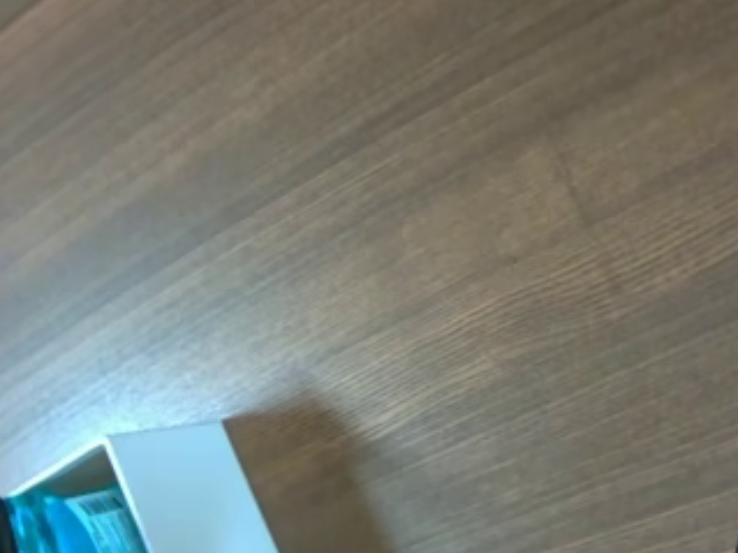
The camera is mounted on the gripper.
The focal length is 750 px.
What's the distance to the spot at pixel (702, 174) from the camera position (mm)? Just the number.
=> 364
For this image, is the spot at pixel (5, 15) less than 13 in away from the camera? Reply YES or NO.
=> NO
